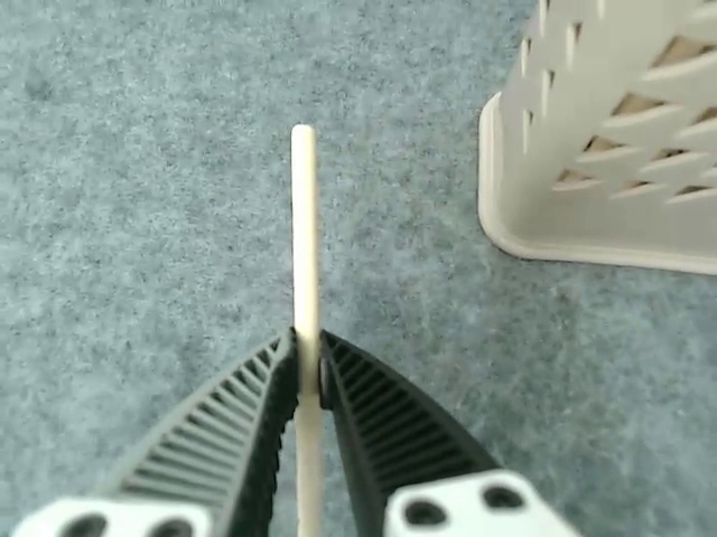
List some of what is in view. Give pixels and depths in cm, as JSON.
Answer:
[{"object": "wooden chopstick", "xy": [304, 224], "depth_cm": 12.2}]

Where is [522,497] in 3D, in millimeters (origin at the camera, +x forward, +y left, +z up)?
(74, -24, -33)

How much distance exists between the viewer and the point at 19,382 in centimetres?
16.9

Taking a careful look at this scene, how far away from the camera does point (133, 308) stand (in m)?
0.178

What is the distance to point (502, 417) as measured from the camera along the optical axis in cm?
16.3

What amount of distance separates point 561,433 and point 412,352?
53 mm

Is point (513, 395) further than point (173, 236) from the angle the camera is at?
No

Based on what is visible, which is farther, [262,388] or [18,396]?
[18,396]

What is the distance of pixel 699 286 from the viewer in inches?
7.03

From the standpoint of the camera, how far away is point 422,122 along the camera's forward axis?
20.6 centimetres

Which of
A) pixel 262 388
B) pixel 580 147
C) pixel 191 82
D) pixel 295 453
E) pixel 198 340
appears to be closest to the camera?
pixel 262 388

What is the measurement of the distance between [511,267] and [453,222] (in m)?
0.027

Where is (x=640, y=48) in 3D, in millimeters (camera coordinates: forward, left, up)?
(95, -53, 42)

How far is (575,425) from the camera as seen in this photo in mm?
161

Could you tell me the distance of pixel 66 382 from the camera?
0.553 ft

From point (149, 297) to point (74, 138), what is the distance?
0.079 m

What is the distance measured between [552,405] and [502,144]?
0.088 m

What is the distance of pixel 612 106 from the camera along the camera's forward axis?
0.359 feet
